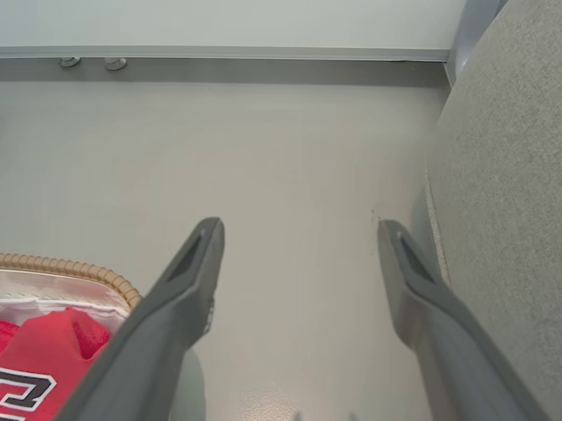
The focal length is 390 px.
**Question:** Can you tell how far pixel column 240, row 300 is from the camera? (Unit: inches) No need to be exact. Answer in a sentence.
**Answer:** Pixel column 240, row 300 has a depth from the camera of 17 in.

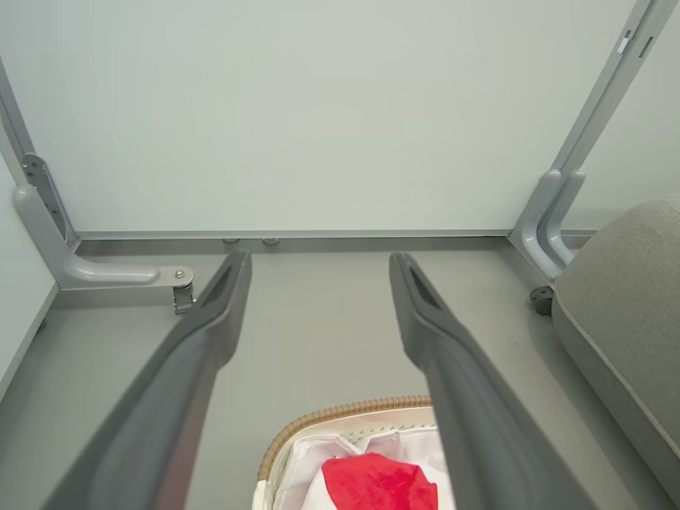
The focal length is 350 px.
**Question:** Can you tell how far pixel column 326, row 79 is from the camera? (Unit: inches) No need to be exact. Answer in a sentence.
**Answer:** Pixel column 326, row 79 has a depth from the camera of 20 in.

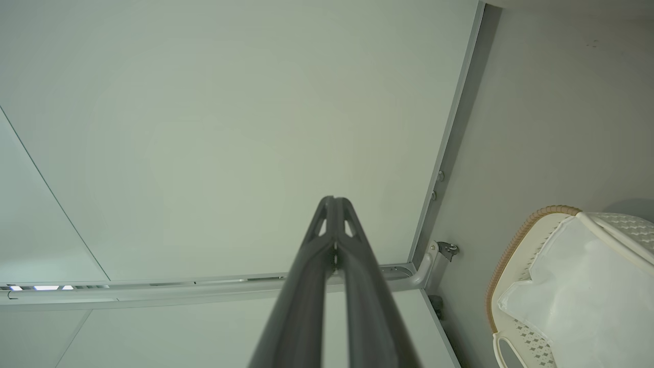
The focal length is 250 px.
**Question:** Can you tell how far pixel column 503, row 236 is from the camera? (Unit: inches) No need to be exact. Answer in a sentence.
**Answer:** Pixel column 503, row 236 has a depth from the camera of 24 in.

